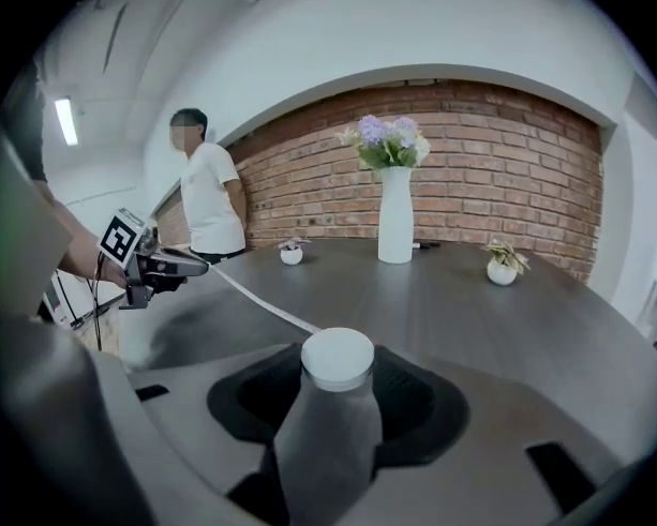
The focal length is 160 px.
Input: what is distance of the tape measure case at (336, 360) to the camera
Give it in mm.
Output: Approximately 90 mm.
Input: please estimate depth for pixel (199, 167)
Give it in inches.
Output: Roughly 27.3 in.
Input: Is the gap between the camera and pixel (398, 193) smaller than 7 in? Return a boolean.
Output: False
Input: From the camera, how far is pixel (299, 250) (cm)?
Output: About 44.9 cm.
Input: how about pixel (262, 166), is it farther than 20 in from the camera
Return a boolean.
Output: True
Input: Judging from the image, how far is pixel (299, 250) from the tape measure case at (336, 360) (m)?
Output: That's roughly 0.381 m.
